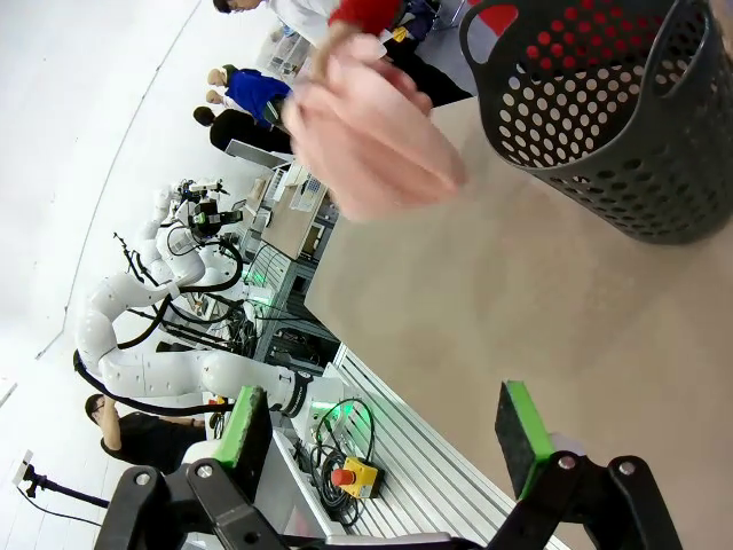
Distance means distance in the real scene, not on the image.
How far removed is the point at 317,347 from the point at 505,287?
2.244 metres

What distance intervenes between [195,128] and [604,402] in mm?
3502

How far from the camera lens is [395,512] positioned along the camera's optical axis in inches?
30.40

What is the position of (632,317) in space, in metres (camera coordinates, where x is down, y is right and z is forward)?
(0.037, 0.278, 0.372)

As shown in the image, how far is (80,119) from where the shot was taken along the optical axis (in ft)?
8.674

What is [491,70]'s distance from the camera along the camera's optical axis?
0.374 m

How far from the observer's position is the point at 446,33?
3206 millimetres

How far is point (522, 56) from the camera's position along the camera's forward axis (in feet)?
1.226

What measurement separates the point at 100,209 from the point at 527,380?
3524 mm

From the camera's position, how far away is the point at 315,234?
84.86 inches

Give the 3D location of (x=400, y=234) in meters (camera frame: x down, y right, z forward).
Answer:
(-0.102, 0.068, 0.869)

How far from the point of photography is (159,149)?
3.014 meters

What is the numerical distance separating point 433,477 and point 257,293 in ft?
6.058

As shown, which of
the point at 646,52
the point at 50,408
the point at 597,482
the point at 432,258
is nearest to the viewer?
the point at 597,482

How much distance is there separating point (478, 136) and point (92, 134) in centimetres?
331.3

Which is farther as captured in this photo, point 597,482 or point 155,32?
point 155,32

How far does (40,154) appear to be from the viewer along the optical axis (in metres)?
2.543

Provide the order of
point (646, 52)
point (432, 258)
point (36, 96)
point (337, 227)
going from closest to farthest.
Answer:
point (646, 52)
point (432, 258)
point (337, 227)
point (36, 96)

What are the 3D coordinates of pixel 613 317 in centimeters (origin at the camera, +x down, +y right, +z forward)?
(3.8, 26.6, 39.4)

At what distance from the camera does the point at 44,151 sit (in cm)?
255.5

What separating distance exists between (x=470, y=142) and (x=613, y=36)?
1.392ft

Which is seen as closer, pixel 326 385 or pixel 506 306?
pixel 506 306

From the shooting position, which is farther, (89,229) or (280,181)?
(89,229)
